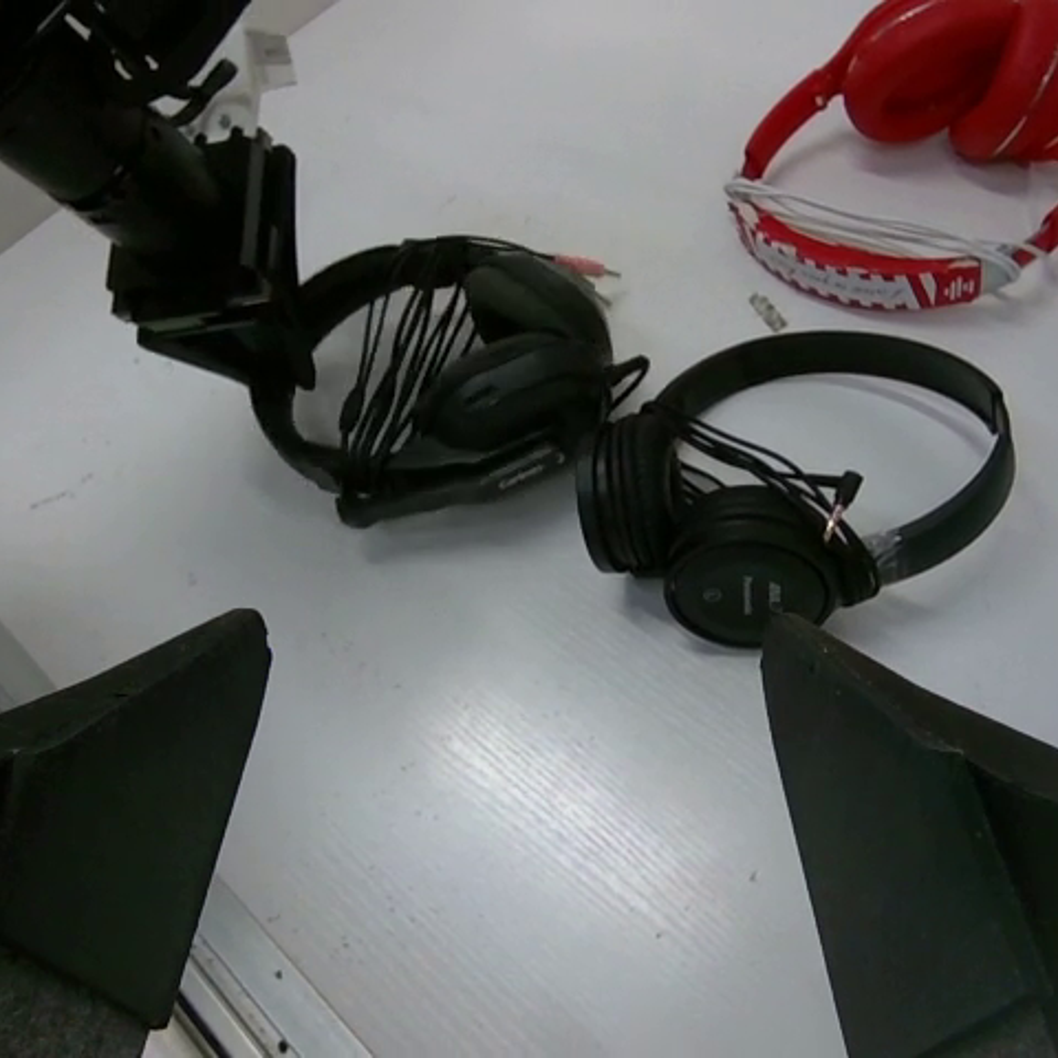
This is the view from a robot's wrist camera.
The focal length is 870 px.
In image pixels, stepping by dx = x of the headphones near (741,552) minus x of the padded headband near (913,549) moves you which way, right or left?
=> left
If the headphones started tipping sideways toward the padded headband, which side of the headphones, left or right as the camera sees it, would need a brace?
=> right
